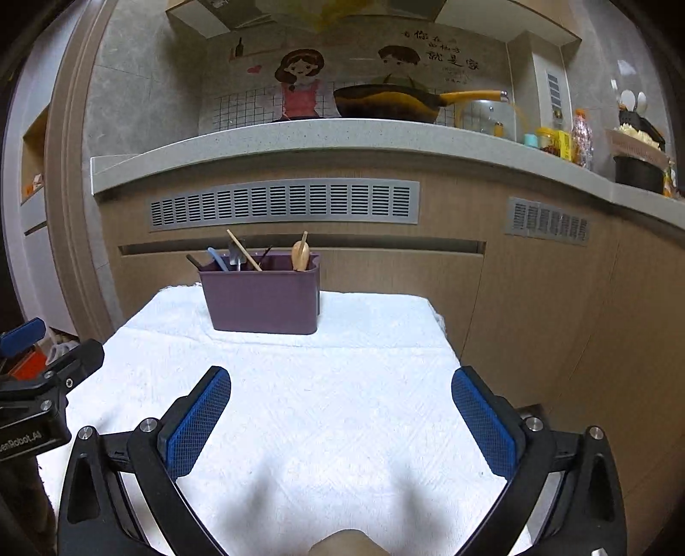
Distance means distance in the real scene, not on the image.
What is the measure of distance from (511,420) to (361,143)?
43.5 centimetres

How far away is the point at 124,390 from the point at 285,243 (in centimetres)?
39.0

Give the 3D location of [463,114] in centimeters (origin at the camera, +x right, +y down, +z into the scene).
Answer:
(48.8, -70.1, 79.7)

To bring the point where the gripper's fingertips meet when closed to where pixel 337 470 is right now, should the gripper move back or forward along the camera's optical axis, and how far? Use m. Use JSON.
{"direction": "forward", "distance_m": 0.068}

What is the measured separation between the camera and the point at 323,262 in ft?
1.66

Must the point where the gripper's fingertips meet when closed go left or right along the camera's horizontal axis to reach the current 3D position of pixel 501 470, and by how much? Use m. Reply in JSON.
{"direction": "right", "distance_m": 0.050}

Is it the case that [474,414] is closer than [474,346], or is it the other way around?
[474,414]

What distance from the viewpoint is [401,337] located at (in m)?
0.39

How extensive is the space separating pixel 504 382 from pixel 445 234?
1.582 ft

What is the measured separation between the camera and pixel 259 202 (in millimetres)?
463

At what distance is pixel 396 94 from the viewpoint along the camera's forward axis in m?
0.50

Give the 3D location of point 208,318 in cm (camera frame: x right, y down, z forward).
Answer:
(-24.0, 5.1, 43.3)

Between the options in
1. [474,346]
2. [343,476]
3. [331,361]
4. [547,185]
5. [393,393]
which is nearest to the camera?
[343,476]

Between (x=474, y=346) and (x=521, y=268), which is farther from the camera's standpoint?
(x=474, y=346)

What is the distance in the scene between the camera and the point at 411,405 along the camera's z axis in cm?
26.8

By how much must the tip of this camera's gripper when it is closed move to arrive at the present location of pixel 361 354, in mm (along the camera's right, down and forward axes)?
(27, 52, 225)

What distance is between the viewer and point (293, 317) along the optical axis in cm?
38.5

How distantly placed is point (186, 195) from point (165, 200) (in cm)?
6.2

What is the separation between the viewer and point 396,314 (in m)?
0.45

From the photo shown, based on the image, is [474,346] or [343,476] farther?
[474,346]

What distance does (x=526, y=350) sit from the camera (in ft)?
1.86

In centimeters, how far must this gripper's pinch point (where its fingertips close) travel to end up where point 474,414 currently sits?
6.9

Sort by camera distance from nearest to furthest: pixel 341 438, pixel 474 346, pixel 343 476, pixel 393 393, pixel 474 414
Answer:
pixel 474 414, pixel 343 476, pixel 341 438, pixel 393 393, pixel 474 346

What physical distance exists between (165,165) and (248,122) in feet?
2.08

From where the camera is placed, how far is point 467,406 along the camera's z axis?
0.292 feet

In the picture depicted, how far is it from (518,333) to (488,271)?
208 millimetres

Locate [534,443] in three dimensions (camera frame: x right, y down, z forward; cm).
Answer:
(5.8, 4.6, 5.2)
